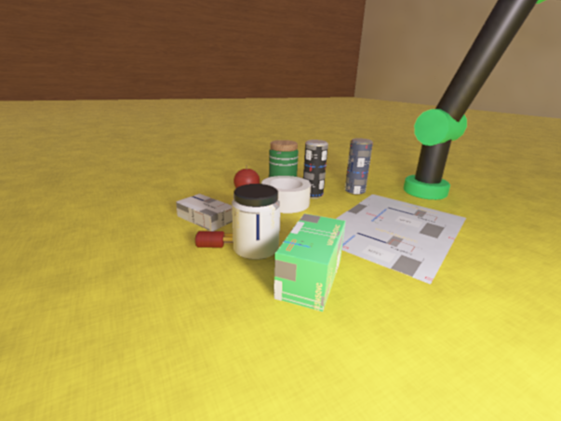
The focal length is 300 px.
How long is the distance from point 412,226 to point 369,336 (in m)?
0.33

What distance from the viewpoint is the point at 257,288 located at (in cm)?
42.3

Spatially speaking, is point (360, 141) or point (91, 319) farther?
point (360, 141)

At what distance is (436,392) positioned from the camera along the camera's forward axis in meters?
0.29

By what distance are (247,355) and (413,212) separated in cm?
50.9

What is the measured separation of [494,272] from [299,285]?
1.065ft

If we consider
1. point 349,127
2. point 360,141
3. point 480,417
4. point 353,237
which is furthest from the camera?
point 349,127

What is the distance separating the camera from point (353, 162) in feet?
2.43

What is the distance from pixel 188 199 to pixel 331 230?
32.8cm

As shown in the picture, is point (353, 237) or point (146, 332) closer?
point (146, 332)

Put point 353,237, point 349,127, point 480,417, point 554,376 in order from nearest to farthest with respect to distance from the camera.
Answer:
point 480,417, point 554,376, point 353,237, point 349,127

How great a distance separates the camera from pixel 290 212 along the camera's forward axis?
0.66m

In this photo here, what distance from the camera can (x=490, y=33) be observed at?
1.931 feet

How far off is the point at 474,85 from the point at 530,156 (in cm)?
85.1

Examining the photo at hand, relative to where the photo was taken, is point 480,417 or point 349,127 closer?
point 480,417

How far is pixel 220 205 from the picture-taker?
1.970 feet

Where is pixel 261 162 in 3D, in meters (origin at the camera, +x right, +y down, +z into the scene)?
(-0.063, -0.164, 1.028)

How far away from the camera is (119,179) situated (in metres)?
0.82

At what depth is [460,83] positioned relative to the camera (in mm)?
649

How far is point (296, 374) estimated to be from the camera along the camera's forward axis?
0.30 m

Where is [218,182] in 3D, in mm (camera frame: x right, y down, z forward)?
(-172, -79, 829)

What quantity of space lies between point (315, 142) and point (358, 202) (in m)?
0.17

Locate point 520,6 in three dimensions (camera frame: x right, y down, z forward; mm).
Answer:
(434, -368, 552)
